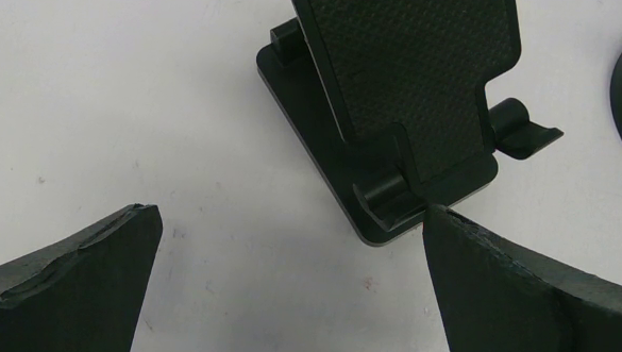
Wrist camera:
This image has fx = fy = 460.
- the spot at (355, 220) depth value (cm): 21.2
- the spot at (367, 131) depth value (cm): 15.6
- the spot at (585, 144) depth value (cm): 22.6
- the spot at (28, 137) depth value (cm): 23.5
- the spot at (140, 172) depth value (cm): 22.9
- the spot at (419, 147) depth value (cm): 16.6
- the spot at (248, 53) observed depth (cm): 25.0
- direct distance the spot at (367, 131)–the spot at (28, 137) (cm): 18.6
